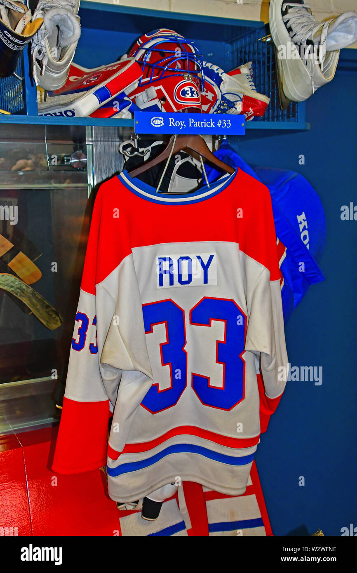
Operator: what depth is the wooden coat hanger at
[feet]
Robot: Maybe 6.6 ft.
Operator: what depth is the jersey collar at
[feet]
Robot: Maybe 6.4 ft.
Operator: what depth is the red white blue goalie mask at pixel (167,73) at
[feet]
Robot: Maybe 6.5 ft.
Operator: what depth is the surface at (117,38) at
[feet]
Robot: Maybe 7.5 ft.
Operator: what depth is the surface at (290,6) at
[feet]
Robot: Maybe 6.8 ft.
